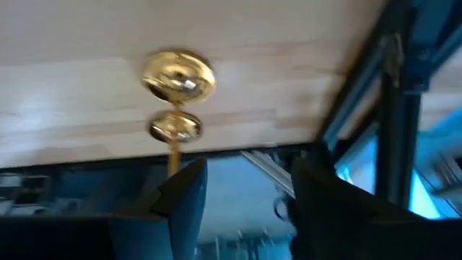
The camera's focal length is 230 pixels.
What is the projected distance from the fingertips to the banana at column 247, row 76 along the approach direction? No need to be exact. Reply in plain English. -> There isn't a banana in this view.
Is a gold holder in the frame? -> yes
